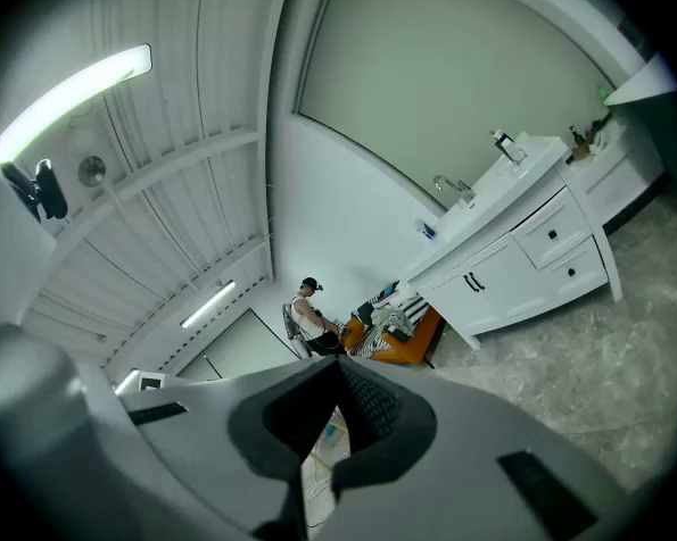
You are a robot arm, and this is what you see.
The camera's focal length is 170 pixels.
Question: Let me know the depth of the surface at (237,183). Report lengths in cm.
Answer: I'd estimate 183.2 cm.

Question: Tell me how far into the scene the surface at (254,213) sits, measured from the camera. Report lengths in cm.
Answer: Its depth is about 249.4 cm.

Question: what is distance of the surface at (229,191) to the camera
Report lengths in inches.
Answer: I'd estimate 71.4 in.

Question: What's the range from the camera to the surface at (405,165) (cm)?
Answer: Approximately 119.0 cm.

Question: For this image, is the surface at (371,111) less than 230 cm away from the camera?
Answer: yes

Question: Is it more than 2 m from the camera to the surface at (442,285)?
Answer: no

